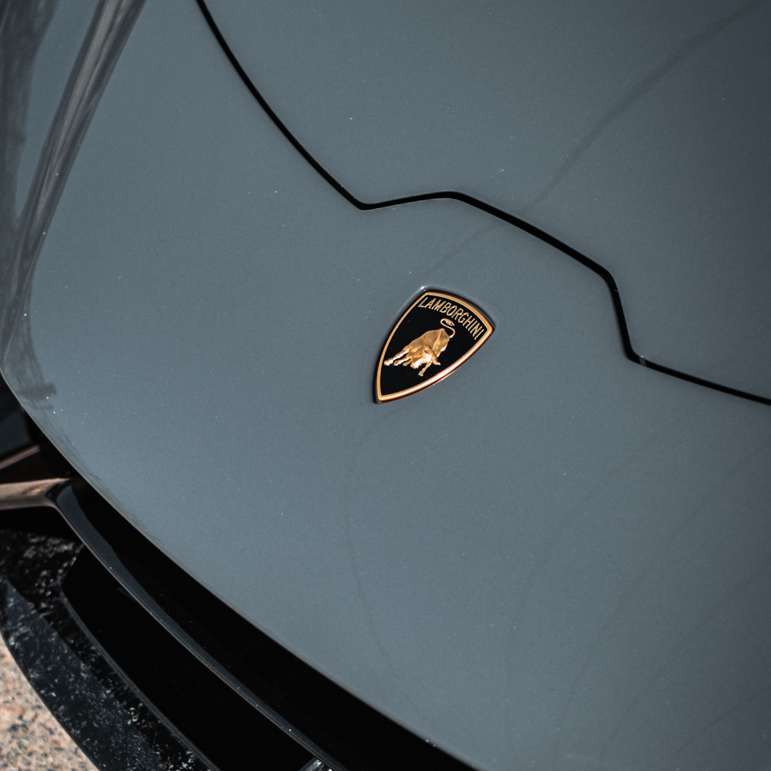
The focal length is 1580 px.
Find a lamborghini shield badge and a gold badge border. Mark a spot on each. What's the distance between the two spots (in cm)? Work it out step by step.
Lamborghini shield badge: at (430, 344), depth ≈ 99.6 cm
Gold badge border: at (440, 372), depth ≈ 99.0 cm
Gap in the image plane ≈ 1.9 cm
Depth gap = 99.6 - 99.0 = 0.6 cm
Straight-line distance = √(gap in the image plane² + depth gap²) = √(1.9² + 0.6²) = 2.0 cm
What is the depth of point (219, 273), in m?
1.029
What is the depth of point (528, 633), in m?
0.915
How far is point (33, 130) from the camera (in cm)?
111.7
